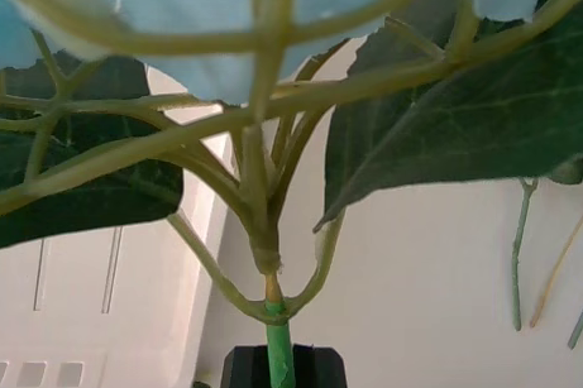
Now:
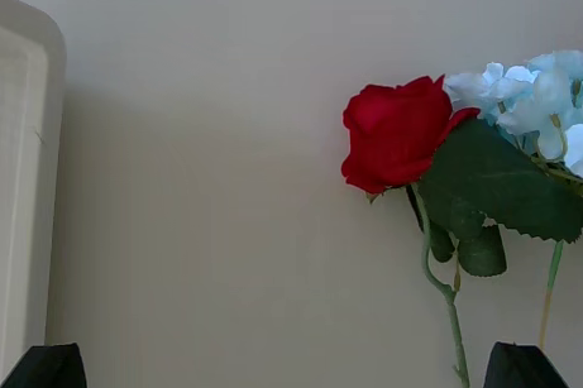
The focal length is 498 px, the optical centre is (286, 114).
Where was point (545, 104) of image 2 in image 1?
out of view
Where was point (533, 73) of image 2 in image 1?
out of view
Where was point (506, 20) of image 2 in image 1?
out of view
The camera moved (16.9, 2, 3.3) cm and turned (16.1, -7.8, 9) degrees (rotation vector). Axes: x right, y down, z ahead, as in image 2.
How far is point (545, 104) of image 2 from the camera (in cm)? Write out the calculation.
In image 1: out of view, so can't triangulate
Depth ≈ 29.2 cm
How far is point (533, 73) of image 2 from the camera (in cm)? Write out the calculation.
In image 1: out of view, so can't triangulate
Depth ≈ 30.0 cm
